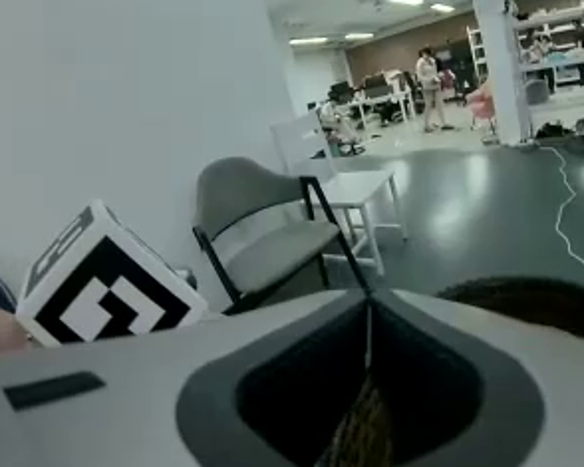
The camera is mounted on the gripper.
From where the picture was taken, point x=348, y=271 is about 1.61 m away.
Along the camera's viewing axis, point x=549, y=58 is 1.68 m out.
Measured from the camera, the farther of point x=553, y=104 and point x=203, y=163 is point x=553, y=104.
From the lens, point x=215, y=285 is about 1.36 m away.
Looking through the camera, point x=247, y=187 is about 1.29 m away.
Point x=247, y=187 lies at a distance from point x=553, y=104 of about 2.69 m.
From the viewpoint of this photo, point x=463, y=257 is 1.33 m away.
